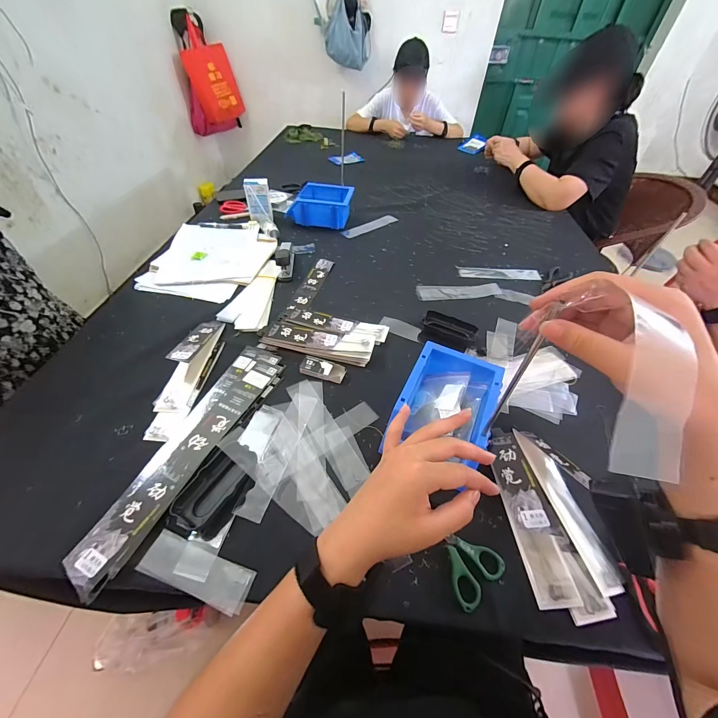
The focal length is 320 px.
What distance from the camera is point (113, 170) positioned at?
4.438ft

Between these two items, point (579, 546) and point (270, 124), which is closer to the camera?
point (579, 546)

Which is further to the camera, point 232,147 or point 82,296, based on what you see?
point 232,147

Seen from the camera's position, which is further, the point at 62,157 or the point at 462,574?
the point at 62,157

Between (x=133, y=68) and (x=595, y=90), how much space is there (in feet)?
5.931

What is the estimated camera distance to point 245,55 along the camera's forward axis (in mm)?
1777

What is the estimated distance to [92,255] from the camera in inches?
52.63

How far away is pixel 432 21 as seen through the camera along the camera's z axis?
1702 millimetres

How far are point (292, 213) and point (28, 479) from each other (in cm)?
77.2

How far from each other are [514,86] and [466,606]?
2.722 meters

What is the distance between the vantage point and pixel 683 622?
9.58 inches

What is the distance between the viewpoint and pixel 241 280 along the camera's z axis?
712mm

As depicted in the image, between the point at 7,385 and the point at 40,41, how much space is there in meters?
1.231

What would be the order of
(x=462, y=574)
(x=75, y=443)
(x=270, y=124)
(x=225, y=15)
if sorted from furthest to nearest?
(x=270, y=124)
(x=225, y=15)
(x=75, y=443)
(x=462, y=574)

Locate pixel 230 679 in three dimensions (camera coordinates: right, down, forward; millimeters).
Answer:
(-98, 243, 239)

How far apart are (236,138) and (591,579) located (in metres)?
2.619

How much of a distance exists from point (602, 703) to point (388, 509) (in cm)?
104.6

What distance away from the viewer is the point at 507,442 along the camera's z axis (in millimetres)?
466

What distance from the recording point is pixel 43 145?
1.082 meters

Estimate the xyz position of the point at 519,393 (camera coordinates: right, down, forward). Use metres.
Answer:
(0.281, 0.060, 0.551)

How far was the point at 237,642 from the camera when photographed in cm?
25.5

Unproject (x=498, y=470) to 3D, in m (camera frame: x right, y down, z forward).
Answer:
(0.195, 0.156, 0.441)

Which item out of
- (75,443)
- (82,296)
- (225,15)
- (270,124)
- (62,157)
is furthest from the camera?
(270,124)
